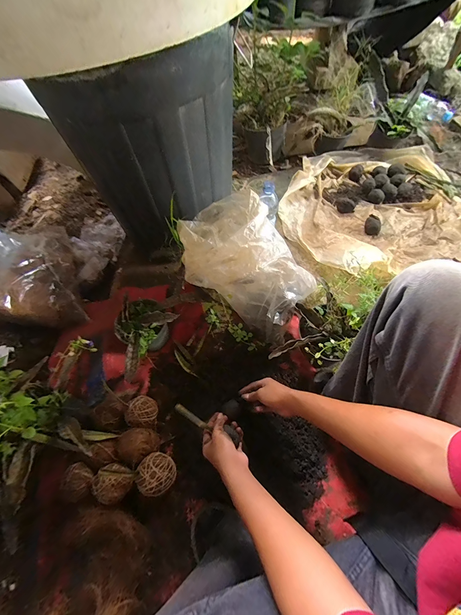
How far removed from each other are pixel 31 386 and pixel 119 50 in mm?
654

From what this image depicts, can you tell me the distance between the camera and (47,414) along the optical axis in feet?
1.73

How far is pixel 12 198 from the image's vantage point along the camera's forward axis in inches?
41.74

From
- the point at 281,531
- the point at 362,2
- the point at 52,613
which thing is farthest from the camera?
the point at 362,2

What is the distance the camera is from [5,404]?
18.12 inches

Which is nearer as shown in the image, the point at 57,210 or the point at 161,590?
the point at 161,590

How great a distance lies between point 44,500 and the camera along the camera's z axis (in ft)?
2.03

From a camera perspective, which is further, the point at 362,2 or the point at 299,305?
the point at 362,2

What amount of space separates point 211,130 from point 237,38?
0.77 m

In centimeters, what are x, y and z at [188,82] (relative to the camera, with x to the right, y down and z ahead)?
(-7.6, -40.8, 47.9)

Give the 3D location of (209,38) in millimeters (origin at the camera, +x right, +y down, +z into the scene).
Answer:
(-37, -472, 463)

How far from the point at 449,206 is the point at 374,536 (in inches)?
41.86

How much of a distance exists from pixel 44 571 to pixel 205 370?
0.51m

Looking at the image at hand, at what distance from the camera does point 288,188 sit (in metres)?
1.02

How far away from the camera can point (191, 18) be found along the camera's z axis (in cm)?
36.9

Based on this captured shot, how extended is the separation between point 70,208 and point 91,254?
13.51 inches

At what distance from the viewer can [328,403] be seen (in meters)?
0.42

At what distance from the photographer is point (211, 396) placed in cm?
65.9

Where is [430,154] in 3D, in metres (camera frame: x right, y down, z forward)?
(0.765, -0.585, 1.008)

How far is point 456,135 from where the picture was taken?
114.3cm

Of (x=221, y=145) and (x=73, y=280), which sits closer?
(x=221, y=145)

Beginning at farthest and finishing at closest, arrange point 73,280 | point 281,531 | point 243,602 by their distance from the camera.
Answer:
point 73,280
point 281,531
point 243,602

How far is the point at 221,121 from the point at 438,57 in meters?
1.54
